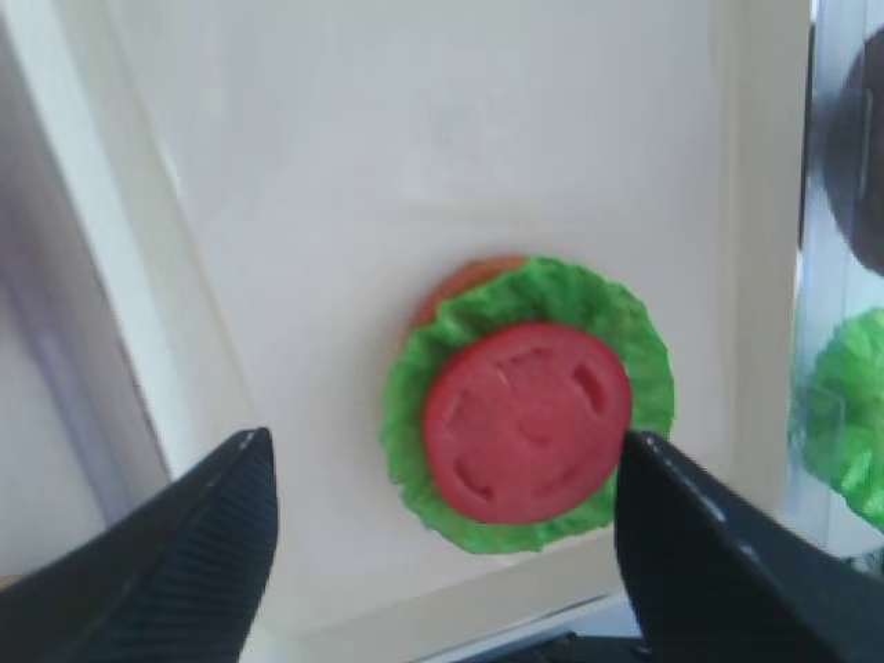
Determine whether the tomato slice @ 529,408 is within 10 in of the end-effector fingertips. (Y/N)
Y
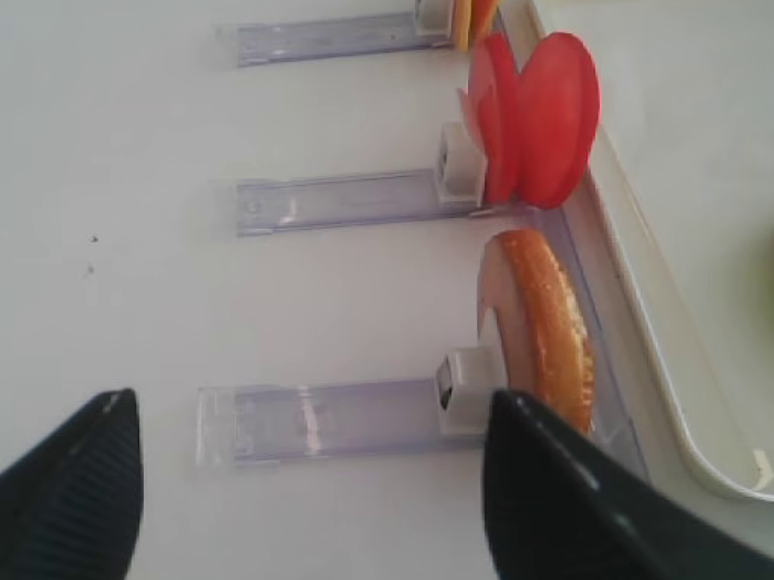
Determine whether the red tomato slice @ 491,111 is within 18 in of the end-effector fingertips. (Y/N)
Y
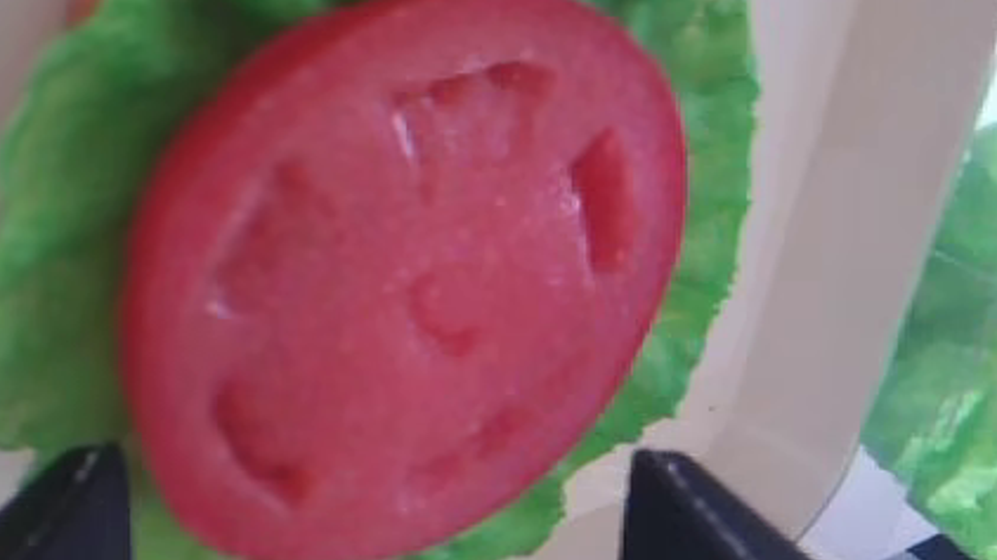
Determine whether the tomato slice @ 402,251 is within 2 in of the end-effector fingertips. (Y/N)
Y
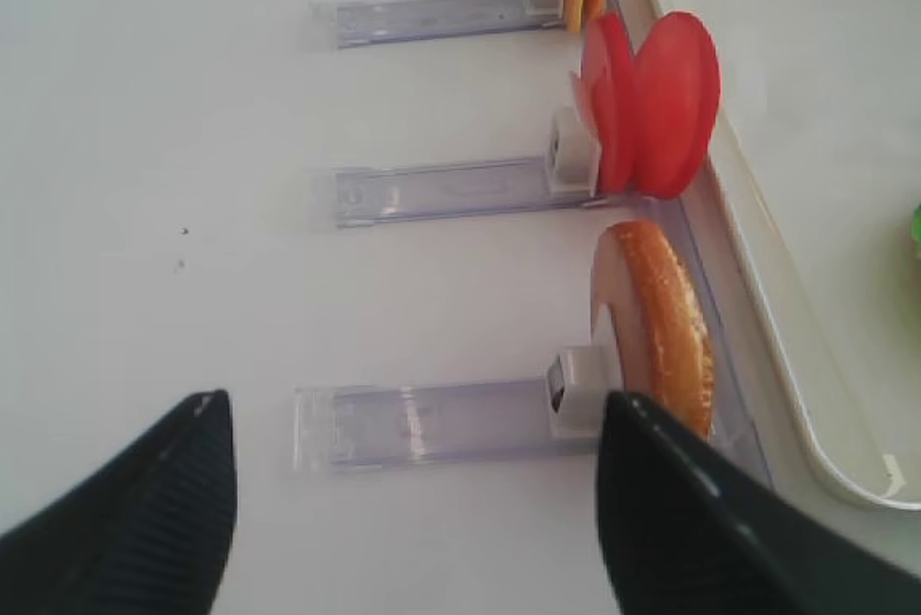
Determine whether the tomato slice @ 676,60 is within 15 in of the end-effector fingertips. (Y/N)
Y
